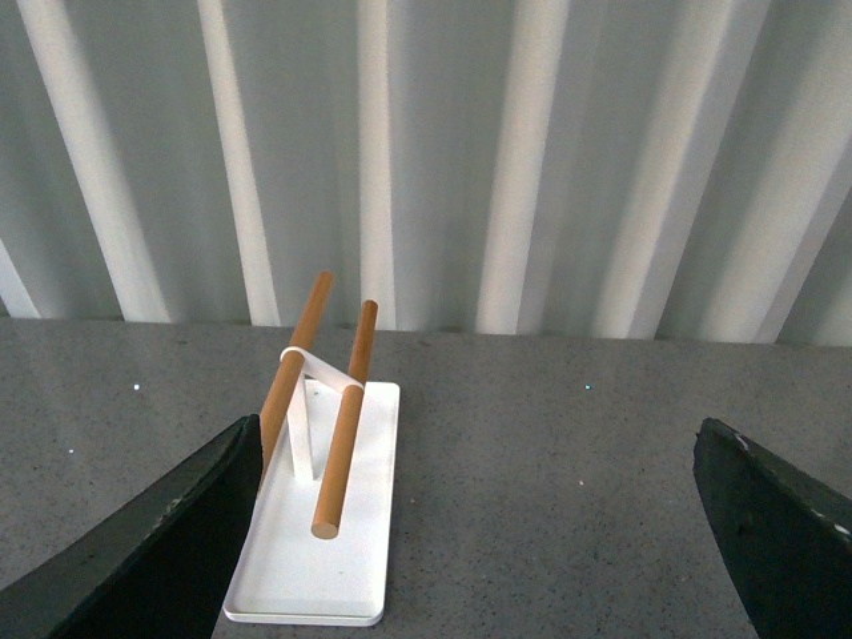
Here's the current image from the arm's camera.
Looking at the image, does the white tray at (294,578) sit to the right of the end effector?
Nope.
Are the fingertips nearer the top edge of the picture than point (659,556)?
Yep.
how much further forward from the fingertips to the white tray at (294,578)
Approximately 160 mm.
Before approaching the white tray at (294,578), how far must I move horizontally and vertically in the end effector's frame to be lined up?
Left: 102 mm, down: 274 mm.
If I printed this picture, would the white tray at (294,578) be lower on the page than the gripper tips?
Yep.
